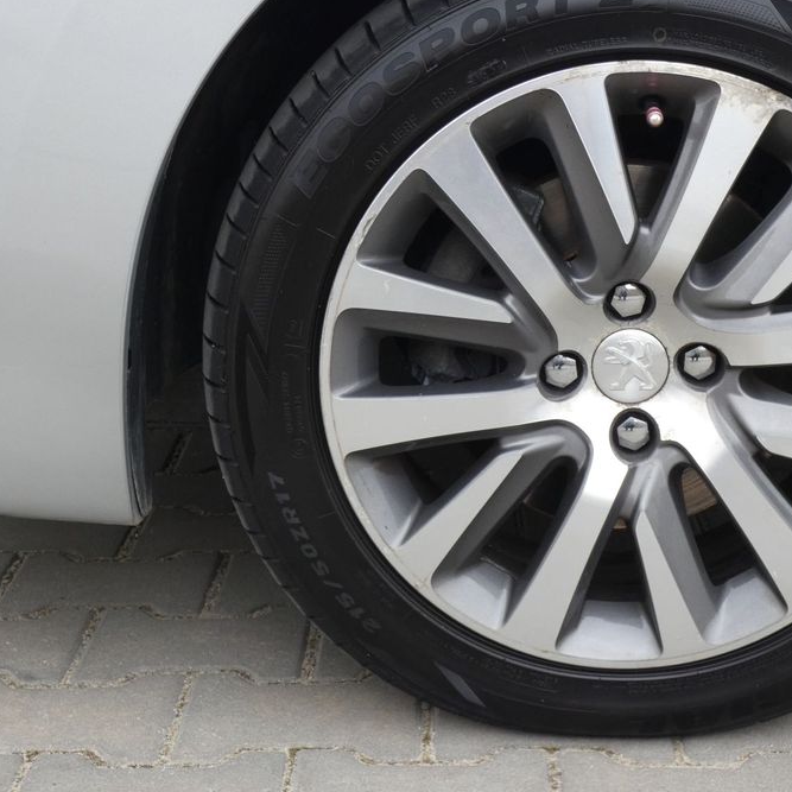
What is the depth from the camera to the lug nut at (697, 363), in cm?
131.3
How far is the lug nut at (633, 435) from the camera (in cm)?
132.2
